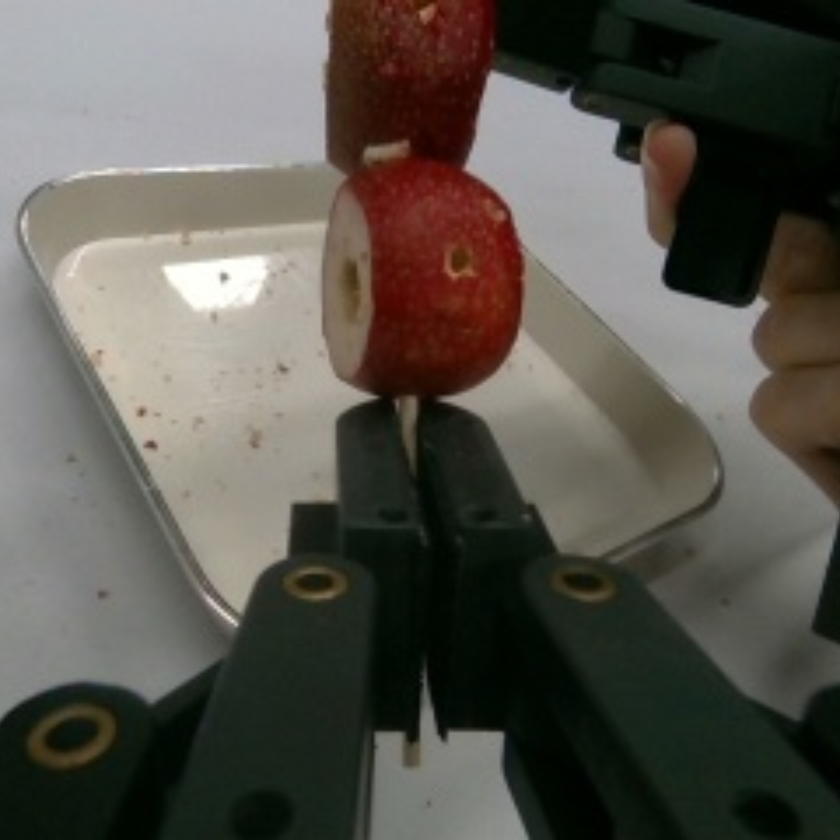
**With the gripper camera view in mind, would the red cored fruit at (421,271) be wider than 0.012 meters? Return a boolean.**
true

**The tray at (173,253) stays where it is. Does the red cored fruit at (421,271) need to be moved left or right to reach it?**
left

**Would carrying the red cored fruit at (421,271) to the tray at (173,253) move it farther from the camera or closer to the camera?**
farther

